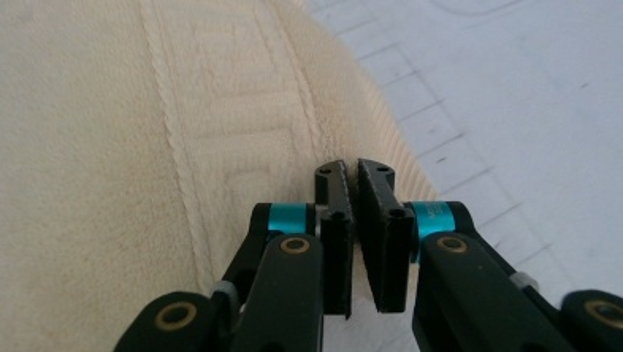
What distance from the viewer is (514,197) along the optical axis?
148 mm

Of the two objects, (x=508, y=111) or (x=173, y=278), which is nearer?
(x=173, y=278)

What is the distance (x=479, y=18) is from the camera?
7.20 inches

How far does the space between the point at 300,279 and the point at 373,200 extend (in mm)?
36

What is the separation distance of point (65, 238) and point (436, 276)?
12.5cm

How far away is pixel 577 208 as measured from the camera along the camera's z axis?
0.15 m

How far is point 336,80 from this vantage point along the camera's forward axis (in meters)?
0.16

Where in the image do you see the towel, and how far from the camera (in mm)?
(140, 146), 139 mm

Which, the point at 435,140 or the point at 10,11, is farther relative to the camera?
the point at 10,11

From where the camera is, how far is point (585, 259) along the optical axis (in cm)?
13.9

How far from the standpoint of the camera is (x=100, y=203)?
5.06 inches

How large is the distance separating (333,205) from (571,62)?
168mm

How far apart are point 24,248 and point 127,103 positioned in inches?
2.65

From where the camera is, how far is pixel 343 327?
128 mm

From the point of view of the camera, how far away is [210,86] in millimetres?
154

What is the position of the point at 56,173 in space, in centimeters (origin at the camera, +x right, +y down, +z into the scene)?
(-10.0, -0.1, 13.6)

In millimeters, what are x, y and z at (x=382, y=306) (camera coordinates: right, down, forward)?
(17, 31, 82)

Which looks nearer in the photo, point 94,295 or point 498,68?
point 94,295
